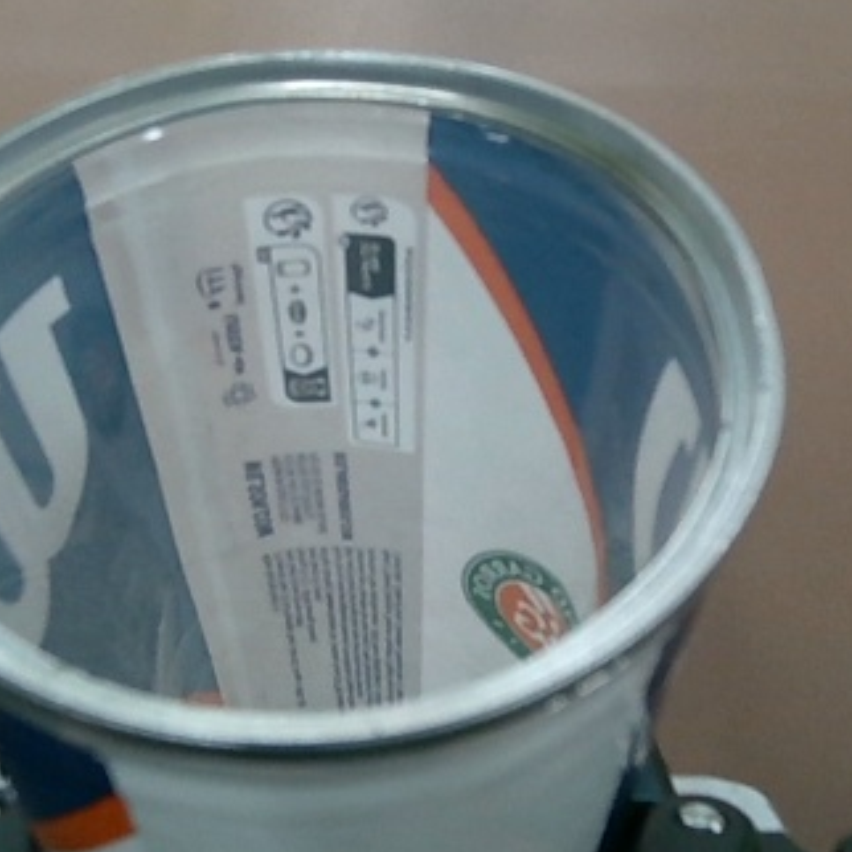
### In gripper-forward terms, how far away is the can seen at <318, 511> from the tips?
0.2 in

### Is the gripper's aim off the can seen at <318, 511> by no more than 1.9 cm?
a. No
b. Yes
a

